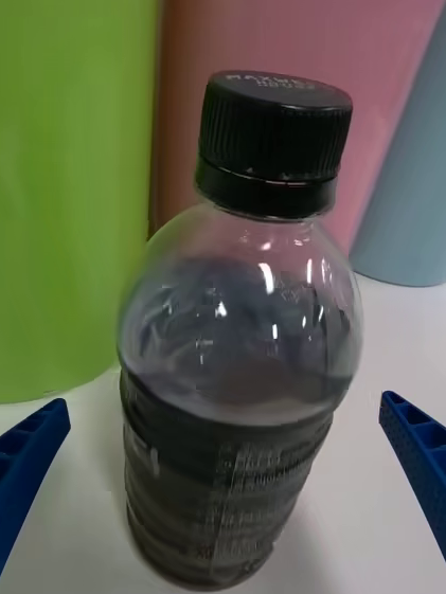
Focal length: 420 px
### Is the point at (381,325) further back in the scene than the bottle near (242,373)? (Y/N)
Y

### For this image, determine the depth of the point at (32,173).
Depth: 15.7 cm.

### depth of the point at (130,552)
17.8 cm, roughly.

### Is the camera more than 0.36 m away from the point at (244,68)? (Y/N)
N

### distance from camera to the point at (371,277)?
About 37.2 cm.

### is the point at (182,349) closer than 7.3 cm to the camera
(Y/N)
N

